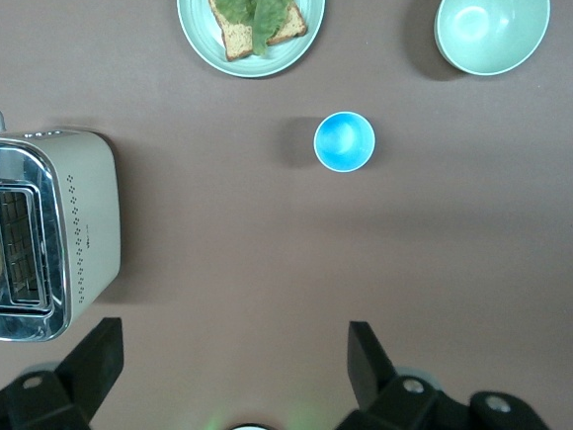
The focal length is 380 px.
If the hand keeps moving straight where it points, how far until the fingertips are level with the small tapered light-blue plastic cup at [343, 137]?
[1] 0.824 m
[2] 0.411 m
2

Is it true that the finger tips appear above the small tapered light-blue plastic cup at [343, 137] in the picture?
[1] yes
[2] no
2

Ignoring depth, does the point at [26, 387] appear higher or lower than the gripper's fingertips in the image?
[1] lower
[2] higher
1

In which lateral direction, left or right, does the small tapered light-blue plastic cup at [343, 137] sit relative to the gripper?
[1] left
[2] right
2

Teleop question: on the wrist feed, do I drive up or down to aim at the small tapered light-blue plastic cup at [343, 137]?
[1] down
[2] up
2

